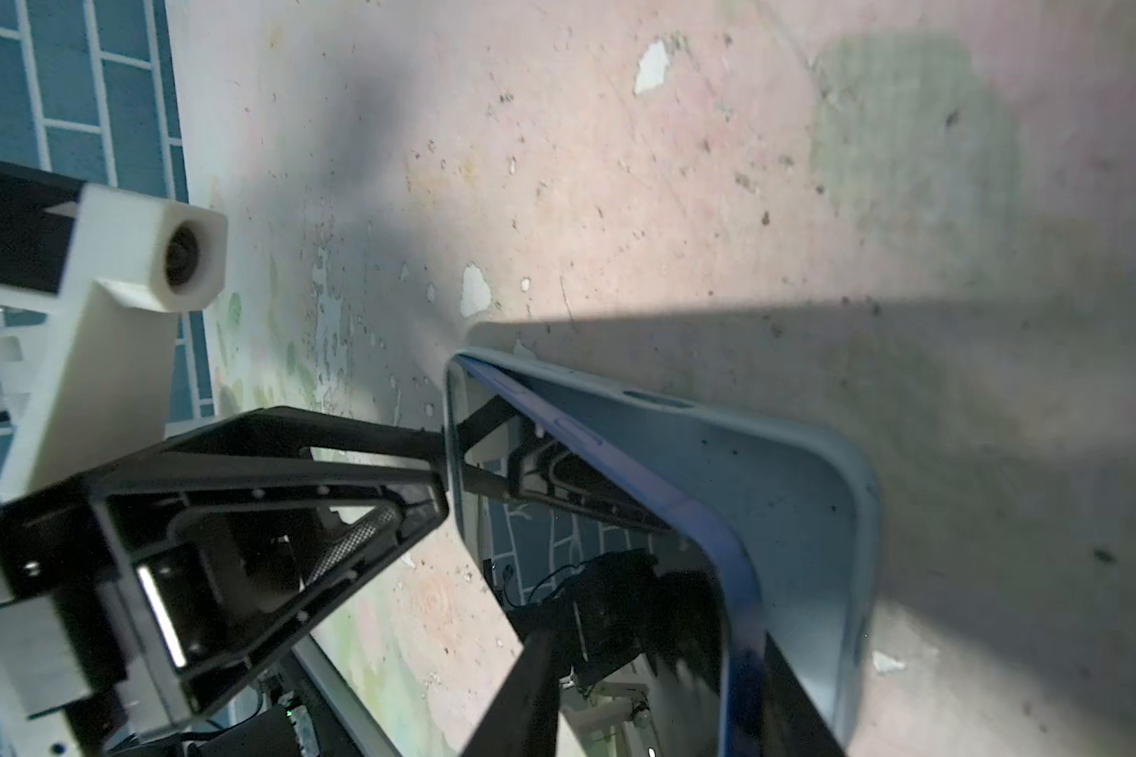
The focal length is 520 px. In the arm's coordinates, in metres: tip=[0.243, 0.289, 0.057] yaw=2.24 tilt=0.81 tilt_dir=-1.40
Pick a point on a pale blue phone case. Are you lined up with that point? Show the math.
Pale blue phone case: at (792, 508)
Going straight down, the gripper lands at: (754, 568)
Offset right in the picture ≈ 0.009 m
Offset up in the picture ≈ 0.017 m
Picture right, in the arm's axes = (cos(yaw), sin(yaw)) = (cos(2.24), sin(2.24)) = (-0.620, 0.784)
Picture up, in the arm's axes = (-sin(yaw), cos(yaw)) = (-0.784, -0.620)
Move = offset right × picture right + offset up × picture up = 0.009 × (-0.620, 0.784) + 0.017 × (-0.784, -0.620) = (-0.019, -0.003) m
New position = tip + move = (0.243, 0.289) + (-0.019, -0.003) = (0.224, 0.286) m
Length of the move = √((-0.019)² + (-0.003)²) = 0.019 m
Lined up (within 0.02 m)? 0.019 < 0.02, so yes
